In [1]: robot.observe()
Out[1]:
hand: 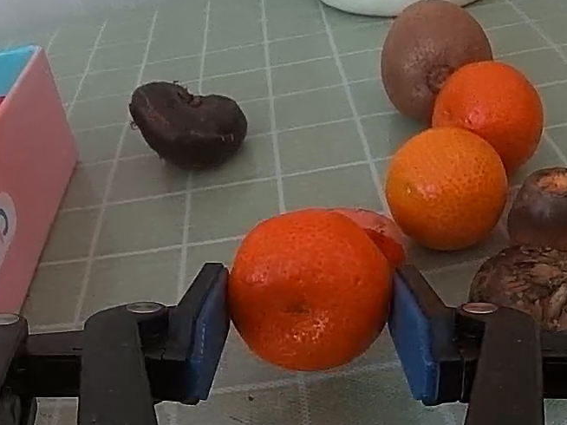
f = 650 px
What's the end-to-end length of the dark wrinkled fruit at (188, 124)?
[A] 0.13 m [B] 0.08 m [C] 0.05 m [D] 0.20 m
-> C
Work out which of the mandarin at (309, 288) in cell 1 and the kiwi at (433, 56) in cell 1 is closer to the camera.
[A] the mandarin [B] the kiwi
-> A
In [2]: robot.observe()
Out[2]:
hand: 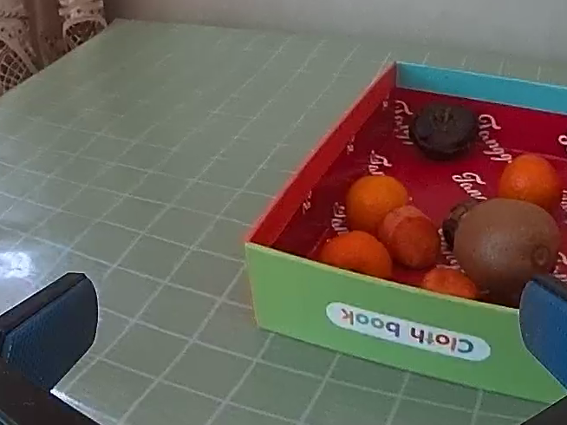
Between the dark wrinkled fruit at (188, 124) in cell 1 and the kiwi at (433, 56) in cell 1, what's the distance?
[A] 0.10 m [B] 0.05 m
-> A
